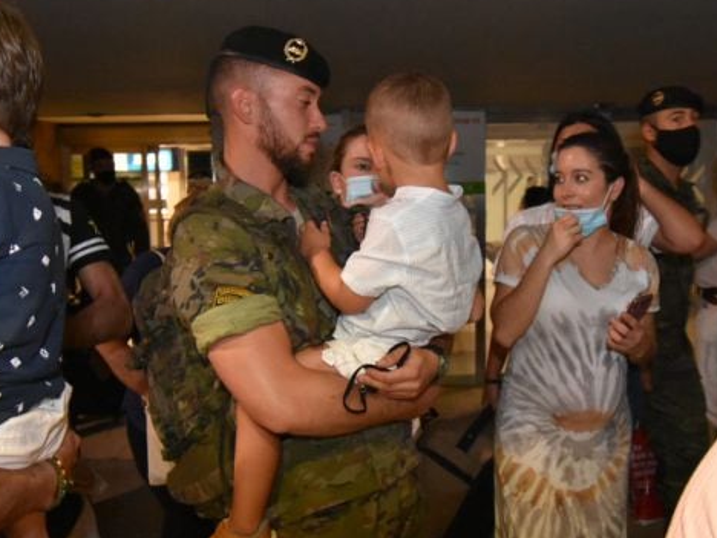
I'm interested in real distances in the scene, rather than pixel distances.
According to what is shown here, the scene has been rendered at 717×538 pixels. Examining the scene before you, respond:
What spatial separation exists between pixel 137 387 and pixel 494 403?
1219mm

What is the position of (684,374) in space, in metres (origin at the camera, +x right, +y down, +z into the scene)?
(1.41, 0.46, 3.17)

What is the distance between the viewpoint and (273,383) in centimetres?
143

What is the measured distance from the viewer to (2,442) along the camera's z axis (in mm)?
1220

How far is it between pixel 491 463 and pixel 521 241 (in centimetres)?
111

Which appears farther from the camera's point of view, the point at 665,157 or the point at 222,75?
the point at 665,157

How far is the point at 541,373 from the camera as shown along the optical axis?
218cm

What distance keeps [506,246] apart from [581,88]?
118 inches

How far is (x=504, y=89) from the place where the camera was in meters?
5.07

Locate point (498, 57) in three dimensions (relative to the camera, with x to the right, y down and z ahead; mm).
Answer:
(765, -1153, 4045)

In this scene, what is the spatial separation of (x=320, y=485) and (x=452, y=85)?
3.71m

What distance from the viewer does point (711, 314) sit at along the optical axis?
438cm

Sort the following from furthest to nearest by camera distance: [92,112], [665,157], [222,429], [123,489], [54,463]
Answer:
[92,112], [123,489], [665,157], [222,429], [54,463]

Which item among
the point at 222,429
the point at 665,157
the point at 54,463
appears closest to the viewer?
the point at 54,463

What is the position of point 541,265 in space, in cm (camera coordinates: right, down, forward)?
(52, -1, 209)

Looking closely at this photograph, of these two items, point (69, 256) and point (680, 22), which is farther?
point (680, 22)

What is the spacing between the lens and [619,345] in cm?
210

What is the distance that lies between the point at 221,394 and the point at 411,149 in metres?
0.71

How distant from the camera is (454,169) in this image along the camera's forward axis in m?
5.99

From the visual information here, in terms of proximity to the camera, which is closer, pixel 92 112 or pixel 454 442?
pixel 454 442

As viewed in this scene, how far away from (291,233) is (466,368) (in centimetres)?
493

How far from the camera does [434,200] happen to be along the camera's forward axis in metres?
1.71

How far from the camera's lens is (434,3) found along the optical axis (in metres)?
3.19
